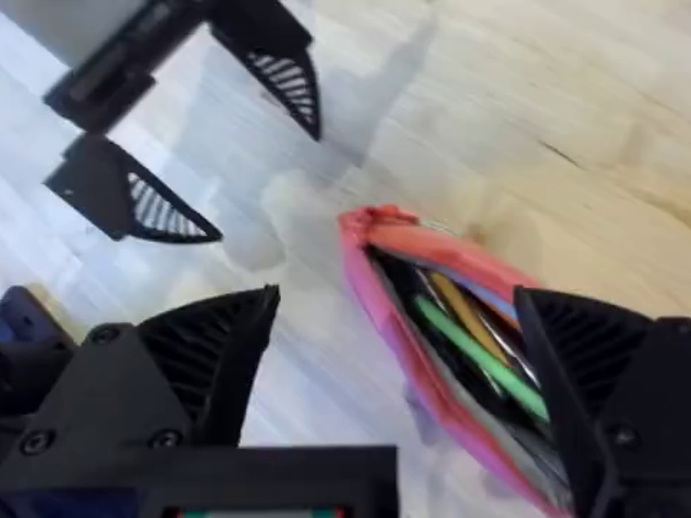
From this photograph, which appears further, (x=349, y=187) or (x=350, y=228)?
(x=349, y=187)

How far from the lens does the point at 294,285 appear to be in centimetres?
43.8

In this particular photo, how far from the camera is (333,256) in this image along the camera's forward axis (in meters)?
0.429

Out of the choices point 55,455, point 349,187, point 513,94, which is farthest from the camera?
point 349,187

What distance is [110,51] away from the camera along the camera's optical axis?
0.300 meters

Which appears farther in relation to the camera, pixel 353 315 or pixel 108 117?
pixel 353 315

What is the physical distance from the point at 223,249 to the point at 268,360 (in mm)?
106

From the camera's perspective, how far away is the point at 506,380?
31.5 cm

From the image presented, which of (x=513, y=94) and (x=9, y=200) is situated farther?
(x=9, y=200)

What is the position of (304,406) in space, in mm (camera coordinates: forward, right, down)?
(417, -31, 115)

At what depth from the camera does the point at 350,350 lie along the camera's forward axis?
1.344 ft

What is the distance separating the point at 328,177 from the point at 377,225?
135mm

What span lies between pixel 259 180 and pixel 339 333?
154 millimetres

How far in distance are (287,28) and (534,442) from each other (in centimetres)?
29.6

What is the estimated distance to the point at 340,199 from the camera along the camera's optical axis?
1.425 ft

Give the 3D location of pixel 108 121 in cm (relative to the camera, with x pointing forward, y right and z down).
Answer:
(32.3, -13.9, -8.1)

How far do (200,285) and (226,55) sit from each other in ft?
0.715

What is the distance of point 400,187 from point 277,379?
7.19 inches

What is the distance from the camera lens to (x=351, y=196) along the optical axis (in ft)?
1.413

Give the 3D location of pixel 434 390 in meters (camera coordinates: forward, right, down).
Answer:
(0.301, 0.051, 0.076)

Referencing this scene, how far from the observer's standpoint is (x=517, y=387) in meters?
0.311

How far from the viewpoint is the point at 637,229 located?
342 millimetres

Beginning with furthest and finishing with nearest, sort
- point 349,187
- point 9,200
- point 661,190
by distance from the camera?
point 9,200 → point 349,187 → point 661,190
